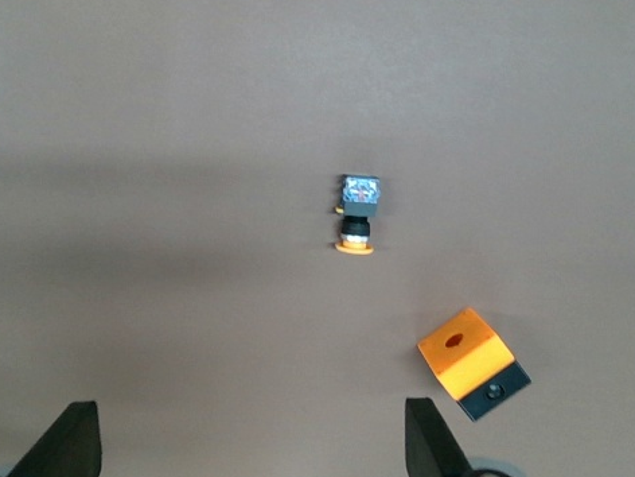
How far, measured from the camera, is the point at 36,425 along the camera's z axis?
0.575 meters

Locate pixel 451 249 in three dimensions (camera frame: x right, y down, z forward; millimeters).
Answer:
(141, 12, 562)

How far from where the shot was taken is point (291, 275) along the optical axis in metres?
0.556

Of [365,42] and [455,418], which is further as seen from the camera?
[455,418]

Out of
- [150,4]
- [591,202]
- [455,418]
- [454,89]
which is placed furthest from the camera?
[455,418]

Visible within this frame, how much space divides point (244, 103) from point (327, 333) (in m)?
0.260

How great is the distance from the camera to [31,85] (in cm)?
48.9

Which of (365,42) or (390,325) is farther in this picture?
(390,325)

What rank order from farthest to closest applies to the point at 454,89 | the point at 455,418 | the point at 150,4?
1. the point at 455,418
2. the point at 454,89
3. the point at 150,4

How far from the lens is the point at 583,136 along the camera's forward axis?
1.783ft

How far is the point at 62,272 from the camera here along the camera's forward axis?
0.536 meters

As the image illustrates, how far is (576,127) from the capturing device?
540 mm

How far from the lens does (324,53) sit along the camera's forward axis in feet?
1.650

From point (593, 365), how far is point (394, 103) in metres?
0.374

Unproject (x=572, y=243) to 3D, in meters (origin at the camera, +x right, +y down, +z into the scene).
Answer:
(0.272, 0.005, 0.570)

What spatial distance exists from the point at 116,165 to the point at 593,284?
0.524 m

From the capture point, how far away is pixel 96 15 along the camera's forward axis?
1.568 feet

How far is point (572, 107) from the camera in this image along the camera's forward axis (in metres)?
0.535

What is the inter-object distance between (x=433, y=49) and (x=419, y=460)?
44.5 centimetres

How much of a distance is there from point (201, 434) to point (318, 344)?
0.172 m

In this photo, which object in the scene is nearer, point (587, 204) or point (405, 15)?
point (405, 15)

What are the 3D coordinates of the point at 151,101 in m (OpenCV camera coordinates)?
(-0.165, -0.135, 0.501)

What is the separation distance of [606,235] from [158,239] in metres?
0.475
